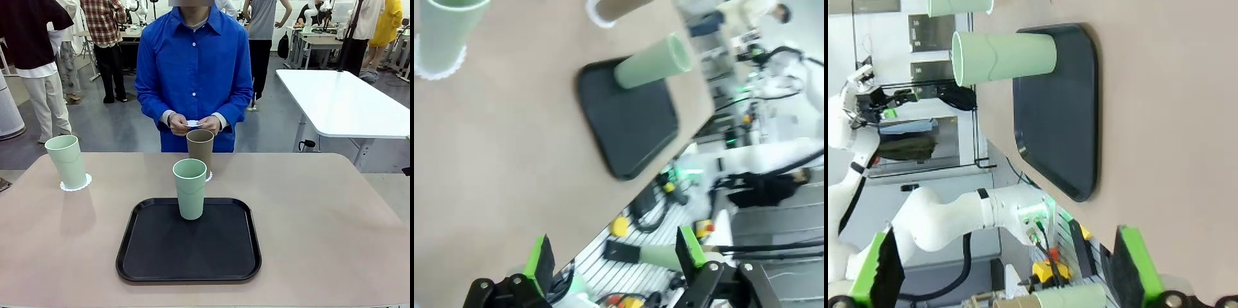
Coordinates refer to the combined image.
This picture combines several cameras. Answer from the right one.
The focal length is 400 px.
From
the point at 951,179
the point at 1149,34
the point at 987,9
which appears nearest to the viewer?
the point at 1149,34

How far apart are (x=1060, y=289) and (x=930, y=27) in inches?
149.46

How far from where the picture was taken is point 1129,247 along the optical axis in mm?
126

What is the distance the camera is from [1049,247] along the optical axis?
1.084 m

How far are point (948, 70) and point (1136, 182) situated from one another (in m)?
4.033

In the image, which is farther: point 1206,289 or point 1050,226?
point 1050,226

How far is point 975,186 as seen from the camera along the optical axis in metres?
4.626

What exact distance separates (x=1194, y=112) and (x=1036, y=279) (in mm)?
818

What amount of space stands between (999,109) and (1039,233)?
1.195ft

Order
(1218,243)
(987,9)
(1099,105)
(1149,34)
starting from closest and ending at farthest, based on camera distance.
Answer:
(1218,243), (1149,34), (1099,105), (987,9)

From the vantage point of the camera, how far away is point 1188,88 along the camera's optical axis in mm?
364

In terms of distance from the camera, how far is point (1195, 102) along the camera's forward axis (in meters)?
0.358

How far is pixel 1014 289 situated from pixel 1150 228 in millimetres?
1034

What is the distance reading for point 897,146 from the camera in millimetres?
4088

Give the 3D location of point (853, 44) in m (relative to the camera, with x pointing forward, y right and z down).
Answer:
(3.796, -1.893, -1.147)

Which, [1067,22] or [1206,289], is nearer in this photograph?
[1206,289]

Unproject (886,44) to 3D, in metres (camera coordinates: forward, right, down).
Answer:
(3.934, -1.548, -1.160)

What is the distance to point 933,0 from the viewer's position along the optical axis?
0.877 meters

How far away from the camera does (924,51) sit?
4.111 metres

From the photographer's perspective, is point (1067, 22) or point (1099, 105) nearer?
point (1099, 105)

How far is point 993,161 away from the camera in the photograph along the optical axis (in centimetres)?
459.2

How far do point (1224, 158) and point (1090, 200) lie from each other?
273 millimetres

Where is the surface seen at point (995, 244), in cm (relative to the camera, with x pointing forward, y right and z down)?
(495.3, -46.1, 115.1)
